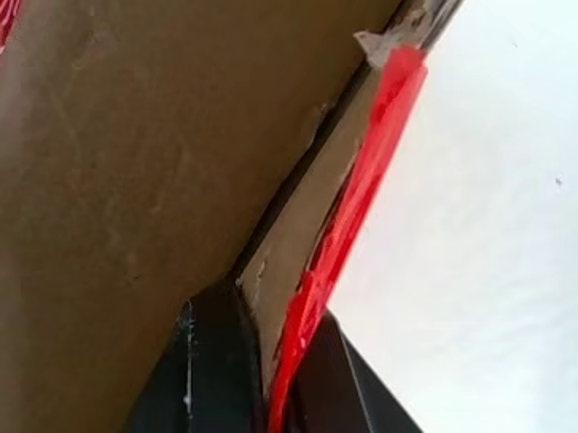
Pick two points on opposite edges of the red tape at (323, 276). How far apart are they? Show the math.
True size ≈ 4.1 cm
Endpoints: (268, 422), (412, 47)
Apparent size = √((412 - 268)² + (422 - 47)²) = 402 px
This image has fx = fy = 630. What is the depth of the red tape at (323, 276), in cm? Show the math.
Distance = focal length · true size / apparent size = 630 · 4.1 / 402 = 6.4 cm
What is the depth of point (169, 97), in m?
0.095
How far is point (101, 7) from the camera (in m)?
0.090
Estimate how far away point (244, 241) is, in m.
0.104
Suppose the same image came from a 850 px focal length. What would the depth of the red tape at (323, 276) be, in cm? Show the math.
Distance = focal length · true size / apparent size = 850 · 4.1 / 402 = 8.7 cm
